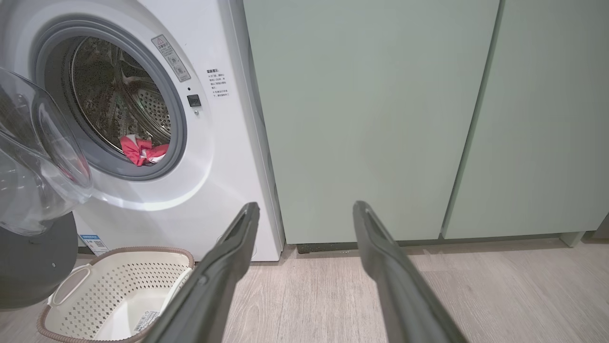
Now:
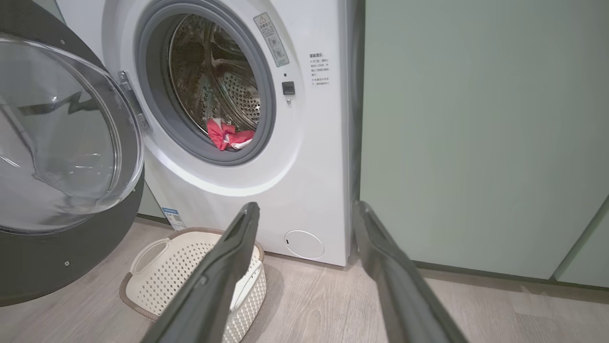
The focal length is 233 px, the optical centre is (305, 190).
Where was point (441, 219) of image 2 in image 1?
[346, 202]
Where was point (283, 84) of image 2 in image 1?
[189, 97]
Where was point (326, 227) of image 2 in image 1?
hidden
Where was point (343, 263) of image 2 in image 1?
[276, 258]
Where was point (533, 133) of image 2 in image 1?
[394, 123]
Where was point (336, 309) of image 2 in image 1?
[273, 300]
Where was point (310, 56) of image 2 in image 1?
[207, 72]
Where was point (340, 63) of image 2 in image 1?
[235, 77]
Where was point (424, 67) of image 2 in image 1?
[304, 78]
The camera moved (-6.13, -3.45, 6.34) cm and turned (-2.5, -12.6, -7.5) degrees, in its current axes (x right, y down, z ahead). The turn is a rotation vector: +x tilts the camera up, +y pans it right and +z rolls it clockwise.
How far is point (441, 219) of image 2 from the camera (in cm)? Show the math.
Same point in image 1: (346, 202)
Lens distortion: small
Without the rotation = (346, 202) rotated by (2.5, 12.6, 7.5) degrees = (400, 201)
Disparity in x = 400 - 441 = -41 px
Pixels from centre = 400 - 305 = 95 px
Depth = (focal length * move right - pixels from centre * move ahead) / disparity = (233 * (-6.13) - 95 * 6.34) / (-41) = (-1428.29 - 602.3) / (-41) = -2030.59 / (-41) = 49.5 cm
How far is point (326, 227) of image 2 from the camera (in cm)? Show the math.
Same point in image 1: hidden, so can't triangulate
Depth: about 58.1 cm
